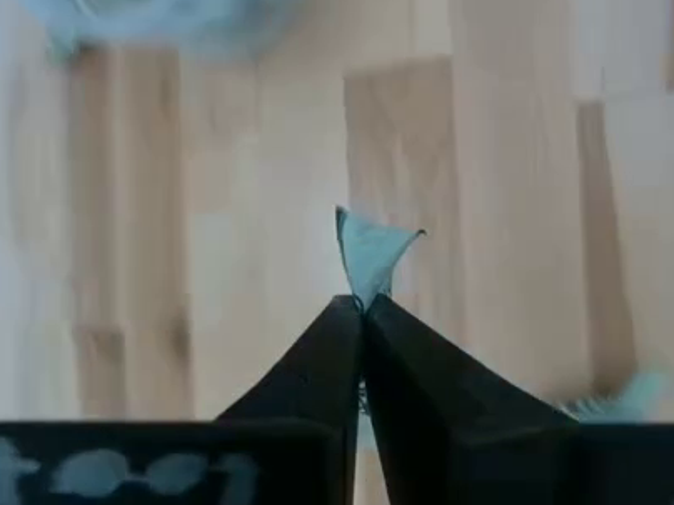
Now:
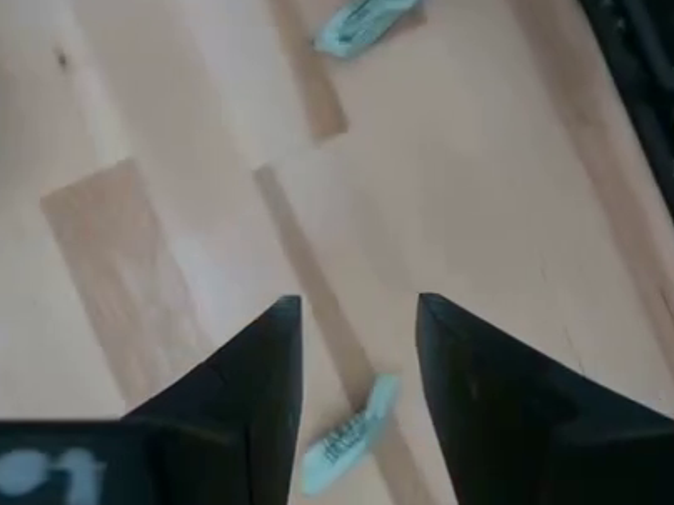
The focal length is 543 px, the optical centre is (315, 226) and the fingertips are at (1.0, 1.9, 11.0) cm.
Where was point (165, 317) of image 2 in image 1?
[425, 223]
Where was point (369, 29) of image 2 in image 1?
out of view
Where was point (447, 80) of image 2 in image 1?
out of view
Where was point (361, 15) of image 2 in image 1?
out of view
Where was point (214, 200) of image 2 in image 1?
[521, 122]
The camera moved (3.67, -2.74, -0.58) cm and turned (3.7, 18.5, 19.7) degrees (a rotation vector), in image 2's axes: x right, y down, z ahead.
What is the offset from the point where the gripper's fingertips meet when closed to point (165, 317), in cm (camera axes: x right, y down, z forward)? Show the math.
Match in image 1: (425, 223)
Lens distortion: small
Without the rotation = (425, 223) rotated by (-3.7, -18.5, -19.7) degrees = (250, 251)
Shift in x = 250 - 165 = 85 px
Pixels from centre = 250 - 315 = -65 px
Depth = (focal length × move right - pixels from centre × move ahead) / shift = (543 × 3.67 - (-65) × (-0.58)) / 85 = (1992.81 - 37.7) / 85 = 1955.11 / 85 = 23.0 cm
Right of the camera = (x - centre x) × depth / focal length = (165 - 315) × 23.0 / 543 = -6.4 cm
Down from the camera = (y - centre y) × depth / focal length = (317 - 226) × 23.0 / 543 = 3.9 cm
Offset = (right, down, depth) - fingertips = (-6.4, 3.9, 23.0) - (1.0, 1.9, 11.0) = (-7.4, 2.0, 12.0) cm
Between the fingers? no
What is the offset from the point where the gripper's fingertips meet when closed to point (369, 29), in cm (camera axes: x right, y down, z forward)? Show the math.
Match in image 1: out of view, so can't triangulate
Depth ≈ 20.4 cm
Right of the camera = (x - centre x) × depth / focal length = (369 - 315) × 20.4 / 543 = 2.0 cm
Down from the camera = (y - centre y) × depth / focal length = (29 - 226) × 20.4 / 543 = -7.4 cm
Offset = (right, down, depth) - fingertips = (2.0, -7.4, 20.4) - (1.0, 1.9, 11.0) = (1.0, -9.3, 9.4) cm
Between the fingers? no
